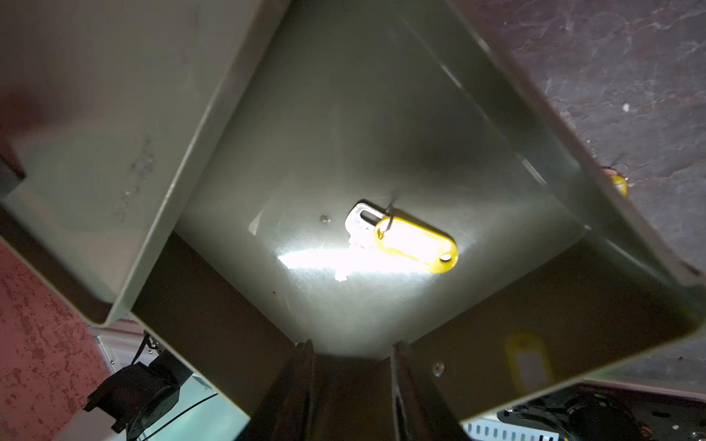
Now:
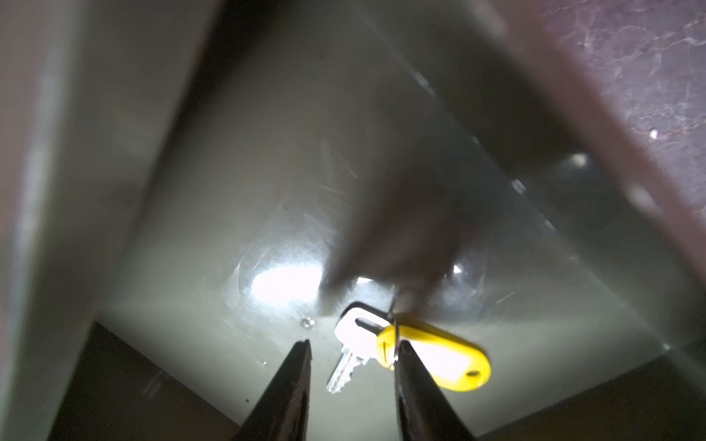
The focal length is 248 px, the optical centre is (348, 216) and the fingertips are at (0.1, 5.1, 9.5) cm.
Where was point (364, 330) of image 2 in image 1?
[366, 223]
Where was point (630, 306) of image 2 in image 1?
[556, 198]
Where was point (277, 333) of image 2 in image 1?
[301, 228]
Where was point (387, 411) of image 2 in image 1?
[382, 298]
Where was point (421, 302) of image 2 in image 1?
[410, 200]
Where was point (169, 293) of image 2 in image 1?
[224, 197]
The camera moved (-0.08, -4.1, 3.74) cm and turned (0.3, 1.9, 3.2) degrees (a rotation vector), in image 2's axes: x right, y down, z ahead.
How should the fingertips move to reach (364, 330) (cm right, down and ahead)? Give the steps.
In image 1: (366, 223)
Lens distortion: small
Corrected for the turn = (366, 223) rotated by (-0.3, -1.9, -3.2) degrees = (358, 224)
Disparity in y = 224 - 330 = -106 px
Pixels from centre = 224 - 216 = 8 px
Depth = (focal length · move down - pixels from centre · move ahead) / disparity = (248 · (-4.1) - 8 · 3.74) / (-106) = (-1016.8 - 29.92) / (-106) = -1046.72 / (-106) = 9.9 cm
Right of the camera ≈ 0.6 cm
Down from the camera ≈ 4.3 cm
From the fingertips = (right, down, depth) - fingertips = (0.6, 4.3, 9.9) - (0.1, 5.1, 9.5) = (0.5, -0.8, 0.4) cm
Between the fingers? maybe
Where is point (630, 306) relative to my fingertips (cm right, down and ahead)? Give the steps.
In image 1: (556, 198)
Lens distortion: small
Corrected for the turn = (556, 198) rotated by (-0.3, -1.9, -3.2) degrees = (541, 189)
Disparity in y = 189 - 306 = -117 px
Pixels from centre = 189 - 216 = -27 px
Depth = (focal length · move down - pixels from centre · move ahead) / disparity = (248 · (-4.1) - (-27) · 3.74) / (-117) = (-1016.8 - (-100.98)) / (-117) = -915.82 / (-117) = 7.8 cm
Right of the camera ≈ 8.8 cm
Down from the camera ≈ 2.7 cm
From the fingertips = (right, down, depth) - fingertips = (8.8, 2.7, 7.8) - (0.1, 5.1, 9.5) = (8.7, -2.4, -1.7) cm
Between the fingers? no
